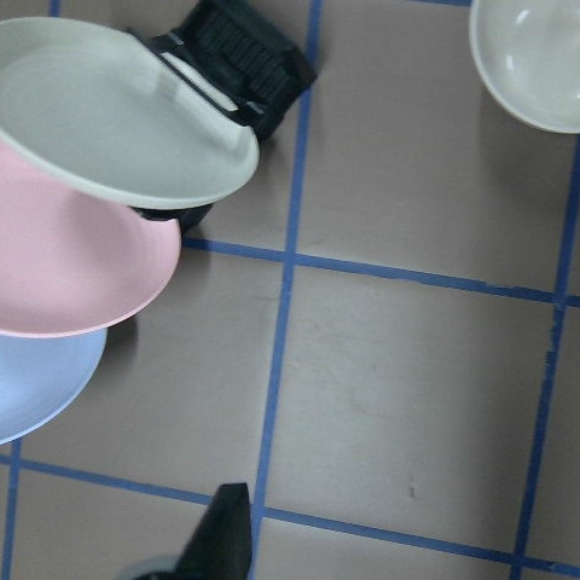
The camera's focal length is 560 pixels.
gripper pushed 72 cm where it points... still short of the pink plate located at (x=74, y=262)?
No.
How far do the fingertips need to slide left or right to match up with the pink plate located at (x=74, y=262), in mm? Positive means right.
-257
